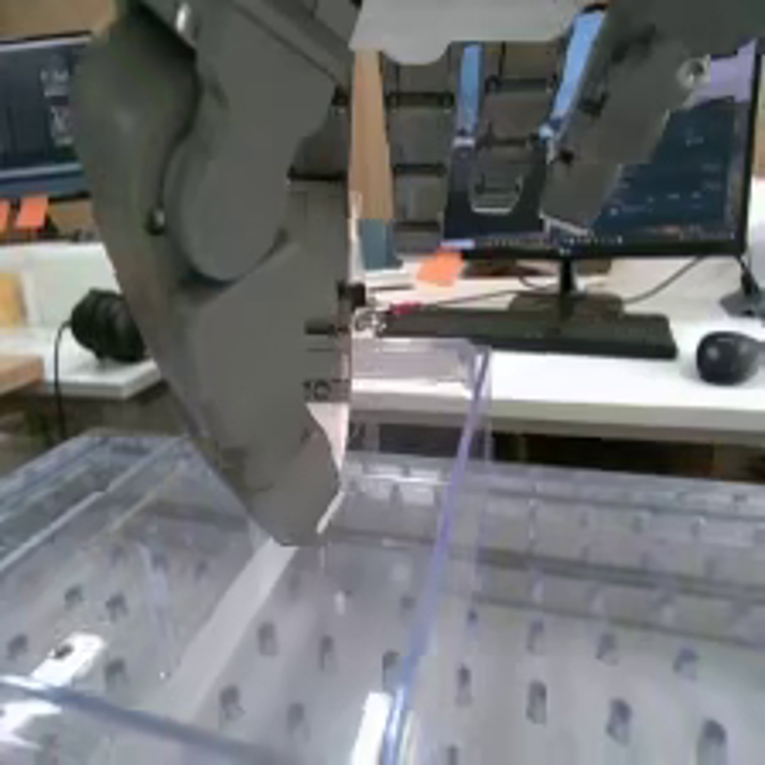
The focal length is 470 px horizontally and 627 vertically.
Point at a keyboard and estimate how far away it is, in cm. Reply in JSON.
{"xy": [616, 336], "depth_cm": 68.0}
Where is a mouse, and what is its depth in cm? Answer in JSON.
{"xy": [722, 356], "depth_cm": 54.4}
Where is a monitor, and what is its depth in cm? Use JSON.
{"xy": [691, 196], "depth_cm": 76.4}
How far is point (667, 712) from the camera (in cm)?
14.3
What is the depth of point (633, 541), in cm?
21.3
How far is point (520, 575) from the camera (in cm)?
19.9
